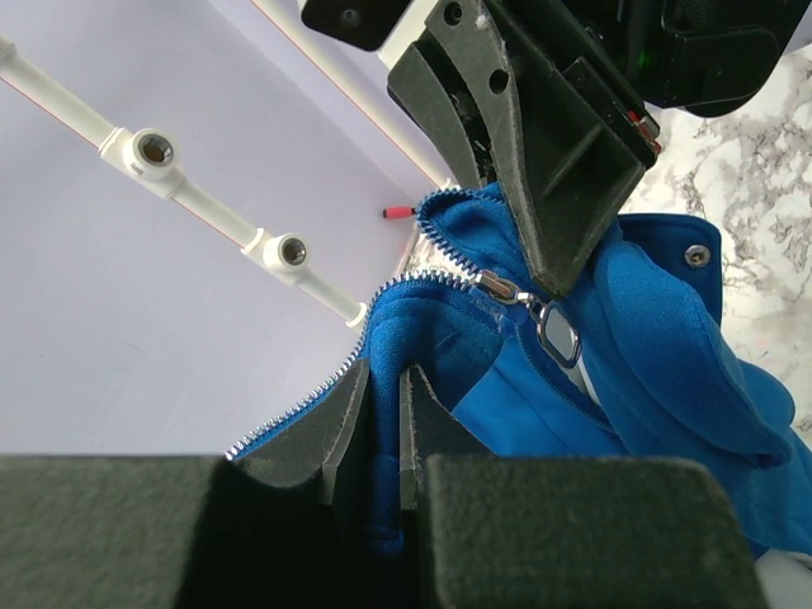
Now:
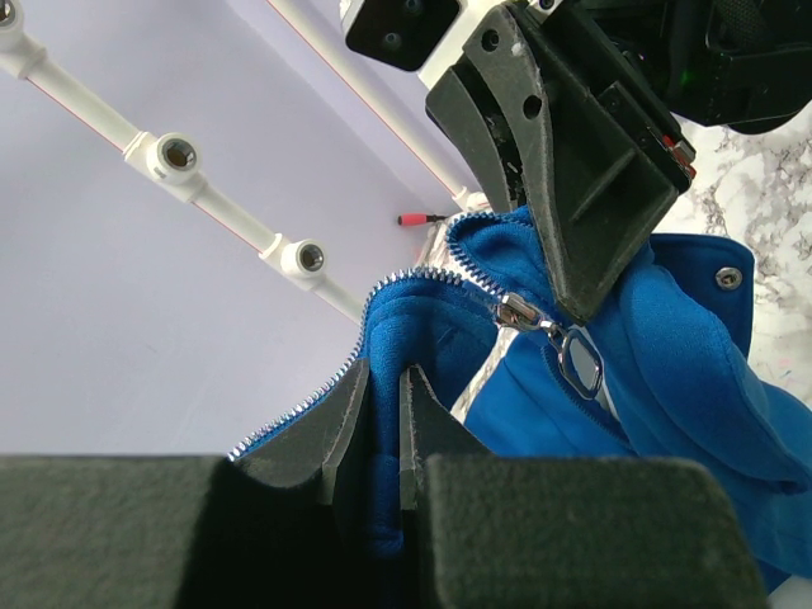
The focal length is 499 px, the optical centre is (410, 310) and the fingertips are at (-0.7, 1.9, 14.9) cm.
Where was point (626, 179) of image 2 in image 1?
[594, 154]
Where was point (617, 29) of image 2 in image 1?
[575, 11]
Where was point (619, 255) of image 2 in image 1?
[592, 230]
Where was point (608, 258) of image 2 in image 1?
[581, 233]
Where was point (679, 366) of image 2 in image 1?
[655, 337]
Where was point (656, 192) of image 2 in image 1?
[624, 167]
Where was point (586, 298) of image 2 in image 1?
[562, 273]
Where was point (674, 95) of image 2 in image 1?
[632, 76]
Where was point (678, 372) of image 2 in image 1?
[654, 343]
